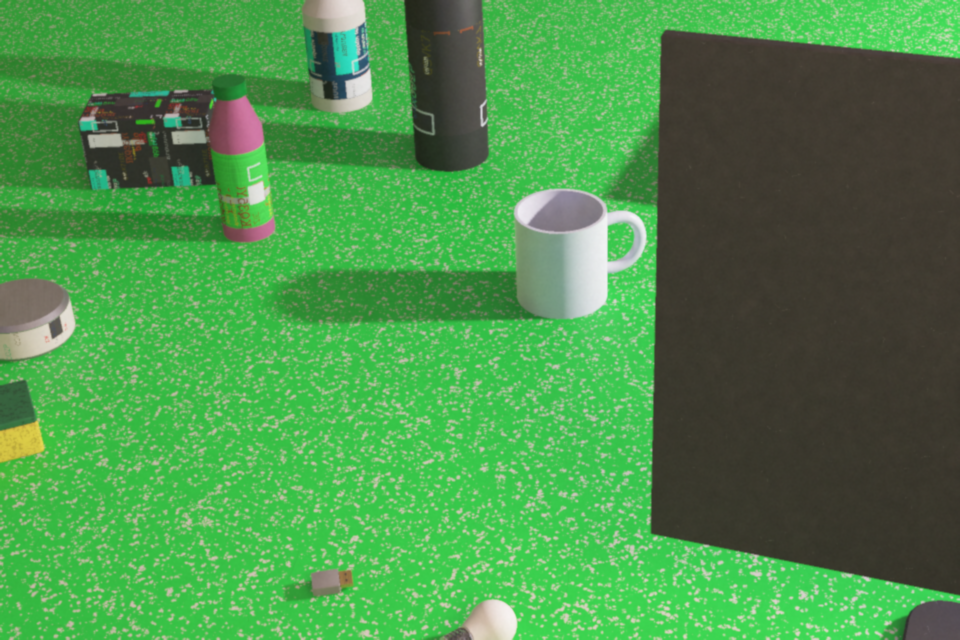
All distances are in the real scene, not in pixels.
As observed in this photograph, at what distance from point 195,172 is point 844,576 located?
0.805 metres

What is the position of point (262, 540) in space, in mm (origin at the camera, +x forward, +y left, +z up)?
(1112, 155, -157)

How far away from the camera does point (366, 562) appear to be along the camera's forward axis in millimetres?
1088

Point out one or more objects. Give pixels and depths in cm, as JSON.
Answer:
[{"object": "mug", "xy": [570, 257], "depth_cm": 130.7}, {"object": "plug", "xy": [330, 581], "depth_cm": 106.1}]

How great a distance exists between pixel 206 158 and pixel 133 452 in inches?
17.35

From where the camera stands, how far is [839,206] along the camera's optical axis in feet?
2.622

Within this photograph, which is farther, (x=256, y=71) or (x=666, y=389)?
(x=256, y=71)

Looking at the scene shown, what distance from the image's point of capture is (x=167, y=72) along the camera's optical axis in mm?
1820

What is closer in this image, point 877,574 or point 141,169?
point 877,574

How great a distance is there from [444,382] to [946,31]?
0.887 metres

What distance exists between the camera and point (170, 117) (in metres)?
1.536

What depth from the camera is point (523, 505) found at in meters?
1.132

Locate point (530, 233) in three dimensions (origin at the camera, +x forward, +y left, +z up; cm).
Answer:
(130.6, -4.2, 7.2)

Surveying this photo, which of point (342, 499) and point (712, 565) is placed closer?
point (712, 565)

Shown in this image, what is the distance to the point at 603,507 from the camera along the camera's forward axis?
1.127m

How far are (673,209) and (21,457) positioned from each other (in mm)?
612

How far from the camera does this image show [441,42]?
150.3cm

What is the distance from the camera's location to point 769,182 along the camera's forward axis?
806 mm
